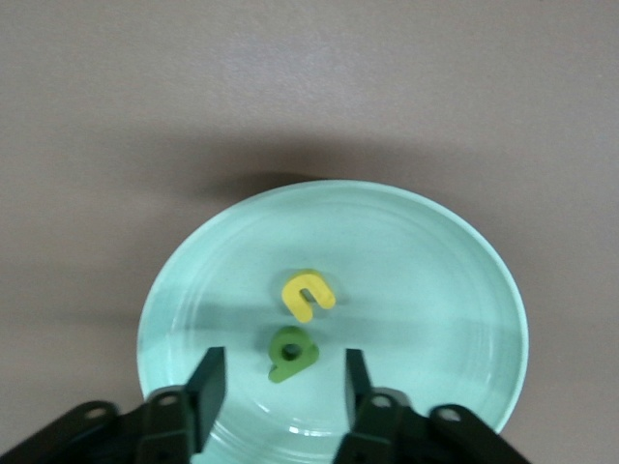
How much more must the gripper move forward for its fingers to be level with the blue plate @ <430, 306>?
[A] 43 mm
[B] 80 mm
A
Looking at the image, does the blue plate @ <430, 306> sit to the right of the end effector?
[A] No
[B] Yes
B
